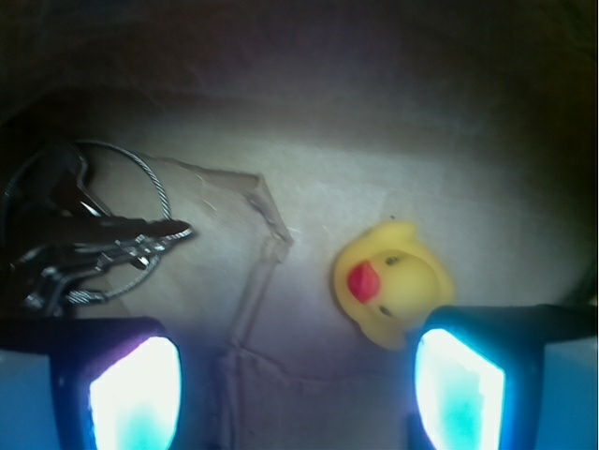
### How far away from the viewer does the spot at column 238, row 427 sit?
Around 9 centimeters.

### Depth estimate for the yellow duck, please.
Around 7 centimeters.

